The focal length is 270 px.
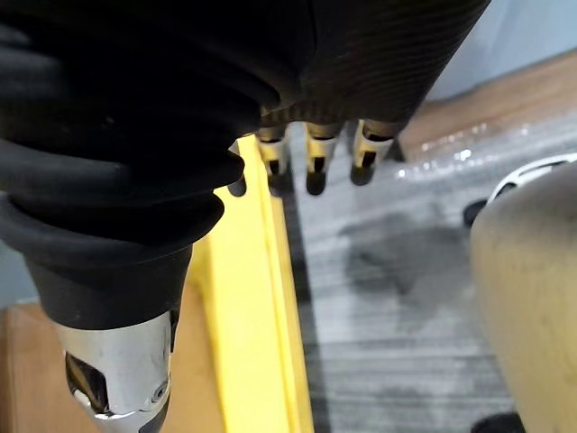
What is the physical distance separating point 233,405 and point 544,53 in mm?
691

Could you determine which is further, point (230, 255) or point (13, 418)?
point (230, 255)

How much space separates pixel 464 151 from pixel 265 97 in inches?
22.90

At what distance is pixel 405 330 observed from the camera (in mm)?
560

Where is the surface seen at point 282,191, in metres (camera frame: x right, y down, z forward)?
(0.000, -0.023, 0.175)

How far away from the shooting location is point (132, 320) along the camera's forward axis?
0.226ft

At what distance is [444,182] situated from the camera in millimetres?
534

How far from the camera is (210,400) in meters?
0.521

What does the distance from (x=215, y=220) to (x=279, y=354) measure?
47.9cm

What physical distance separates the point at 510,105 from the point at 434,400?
53.9 centimetres

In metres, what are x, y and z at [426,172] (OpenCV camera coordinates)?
(0.290, -0.110, 0.549)

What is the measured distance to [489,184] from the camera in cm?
49.9

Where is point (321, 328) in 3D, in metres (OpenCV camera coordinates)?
(0.092, 0.238, 0.640)

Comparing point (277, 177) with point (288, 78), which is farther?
point (277, 177)

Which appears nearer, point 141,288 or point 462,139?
point 141,288

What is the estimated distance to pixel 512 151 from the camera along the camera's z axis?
0.485 m

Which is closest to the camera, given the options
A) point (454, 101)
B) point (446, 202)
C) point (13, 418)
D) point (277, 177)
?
point (277, 177)

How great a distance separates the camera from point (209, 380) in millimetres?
532

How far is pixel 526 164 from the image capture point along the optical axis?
1.554ft

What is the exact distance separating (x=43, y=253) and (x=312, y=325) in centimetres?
65.1

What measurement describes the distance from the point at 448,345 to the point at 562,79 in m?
0.457

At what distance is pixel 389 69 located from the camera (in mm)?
78

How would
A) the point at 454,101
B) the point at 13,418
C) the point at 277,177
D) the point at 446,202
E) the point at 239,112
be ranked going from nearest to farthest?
1. the point at 239,112
2. the point at 277,177
3. the point at 13,418
4. the point at 454,101
5. the point at 446,202
